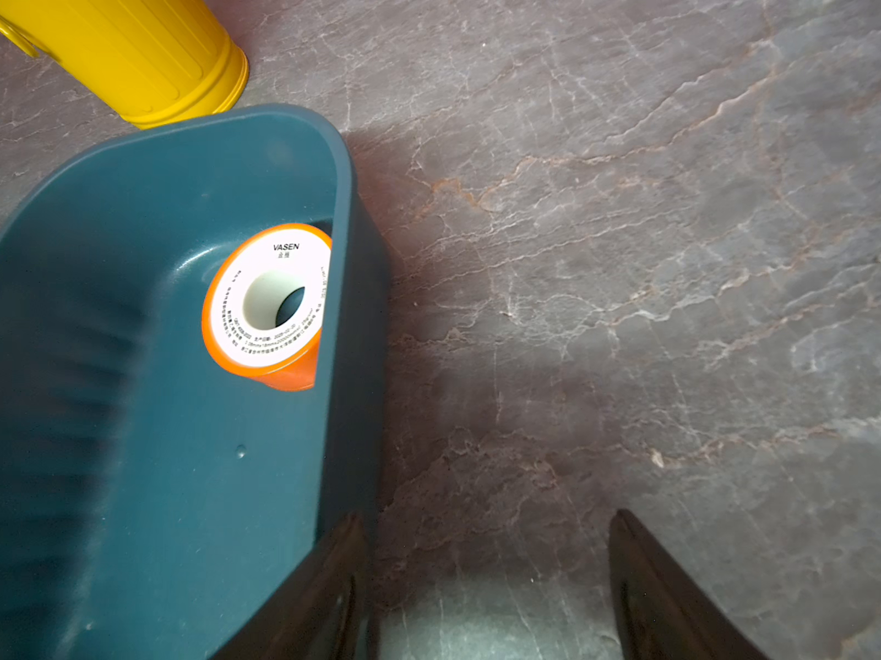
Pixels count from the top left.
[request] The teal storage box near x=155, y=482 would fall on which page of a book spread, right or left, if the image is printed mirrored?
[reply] right
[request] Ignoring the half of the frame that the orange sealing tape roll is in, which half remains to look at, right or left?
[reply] right
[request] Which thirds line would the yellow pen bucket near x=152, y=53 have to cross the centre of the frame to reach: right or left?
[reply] right
